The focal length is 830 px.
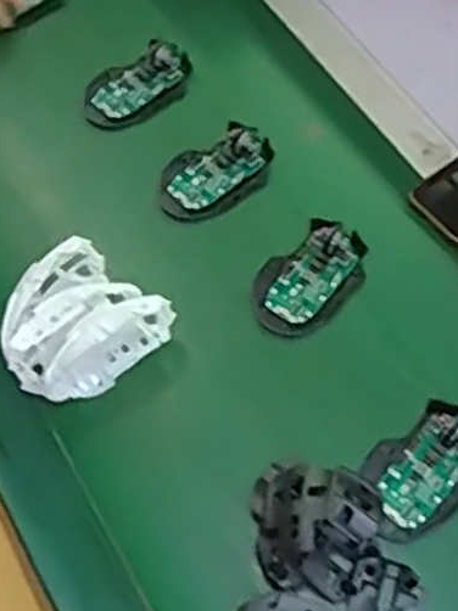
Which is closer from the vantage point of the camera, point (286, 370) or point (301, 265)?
point (301, 265)

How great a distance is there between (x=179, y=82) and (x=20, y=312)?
11.97 inches

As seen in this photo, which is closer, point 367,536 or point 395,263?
point 367,536

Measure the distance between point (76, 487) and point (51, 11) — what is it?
1.682 feet

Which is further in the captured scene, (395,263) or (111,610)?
(395,263)

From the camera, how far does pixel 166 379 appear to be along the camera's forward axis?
687 mm

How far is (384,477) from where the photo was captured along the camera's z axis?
620 millimetres

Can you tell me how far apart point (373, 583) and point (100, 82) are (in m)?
0.533

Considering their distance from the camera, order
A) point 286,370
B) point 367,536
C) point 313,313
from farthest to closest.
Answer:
point 286,370
point 313,313
point 367,536

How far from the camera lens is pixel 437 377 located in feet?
2.365

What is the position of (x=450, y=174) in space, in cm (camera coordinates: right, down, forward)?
(20.2, -11.9, 73.9)

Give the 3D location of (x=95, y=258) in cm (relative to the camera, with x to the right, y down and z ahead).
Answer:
(-11.1, -3.9, 70.3)

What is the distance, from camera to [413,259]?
2.475 feet

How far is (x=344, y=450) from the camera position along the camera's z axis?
744 millimetres

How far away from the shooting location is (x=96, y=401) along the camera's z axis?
669 millimetres

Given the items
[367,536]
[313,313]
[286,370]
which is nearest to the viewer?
[367,536]

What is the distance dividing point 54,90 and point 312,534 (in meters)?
0.532

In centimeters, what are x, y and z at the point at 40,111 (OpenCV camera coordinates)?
(-18.9, -19.7, 85.5)

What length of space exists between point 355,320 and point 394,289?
47 millimetres

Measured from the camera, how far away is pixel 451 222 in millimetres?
719

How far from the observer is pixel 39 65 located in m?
0.865

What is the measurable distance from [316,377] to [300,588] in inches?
9.19

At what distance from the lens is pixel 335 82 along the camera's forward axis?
0.828 metres
